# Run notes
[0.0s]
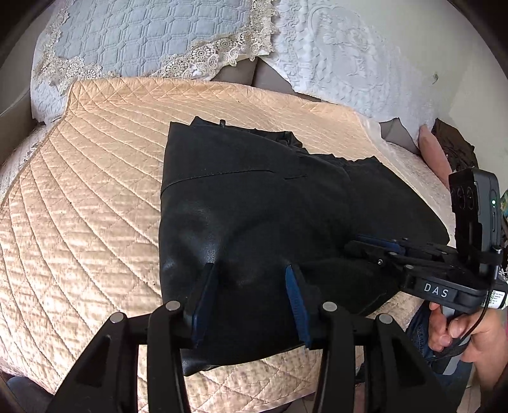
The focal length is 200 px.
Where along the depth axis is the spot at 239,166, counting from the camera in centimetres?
17.9 centimetres
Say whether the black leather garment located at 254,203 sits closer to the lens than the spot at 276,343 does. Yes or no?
no
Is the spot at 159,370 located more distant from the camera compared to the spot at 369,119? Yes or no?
no
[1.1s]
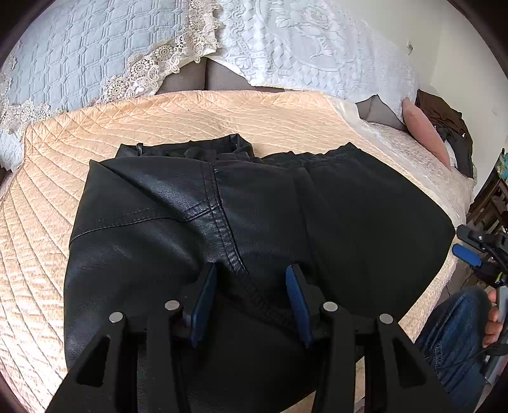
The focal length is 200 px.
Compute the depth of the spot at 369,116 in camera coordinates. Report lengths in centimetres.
70.5 centimetres
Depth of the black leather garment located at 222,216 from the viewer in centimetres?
14.3 centimetres
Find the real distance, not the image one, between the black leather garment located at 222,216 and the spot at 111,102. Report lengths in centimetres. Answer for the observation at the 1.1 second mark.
43.0 centimetres
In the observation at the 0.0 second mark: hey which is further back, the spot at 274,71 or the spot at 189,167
the spot at 274,71
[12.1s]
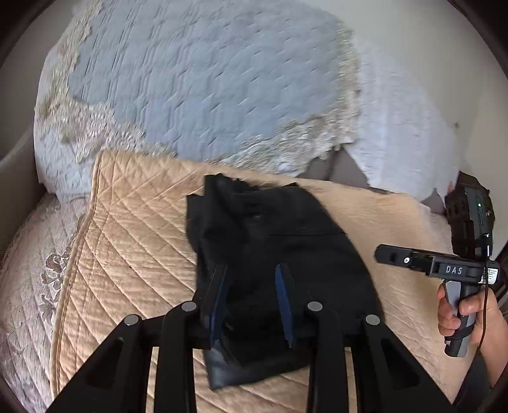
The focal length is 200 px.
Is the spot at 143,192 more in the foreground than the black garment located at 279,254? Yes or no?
no
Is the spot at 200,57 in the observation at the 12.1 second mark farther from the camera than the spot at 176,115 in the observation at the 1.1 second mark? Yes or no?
no
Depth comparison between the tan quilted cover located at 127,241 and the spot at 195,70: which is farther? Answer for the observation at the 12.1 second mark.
the spot at 195,70
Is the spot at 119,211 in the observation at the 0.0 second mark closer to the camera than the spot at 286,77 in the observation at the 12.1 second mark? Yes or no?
yes
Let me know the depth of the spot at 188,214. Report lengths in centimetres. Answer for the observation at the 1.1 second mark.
14.3 centimetres
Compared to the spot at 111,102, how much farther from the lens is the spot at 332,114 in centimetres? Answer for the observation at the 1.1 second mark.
17.0 centimetres
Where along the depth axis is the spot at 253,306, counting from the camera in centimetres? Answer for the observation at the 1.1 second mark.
11.8 centimetres
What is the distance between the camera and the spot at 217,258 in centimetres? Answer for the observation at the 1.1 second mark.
13.3 centimetres
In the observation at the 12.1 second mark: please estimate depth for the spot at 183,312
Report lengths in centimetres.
7.1 centimetres
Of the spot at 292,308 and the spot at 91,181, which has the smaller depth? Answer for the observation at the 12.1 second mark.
the spot at 292,308
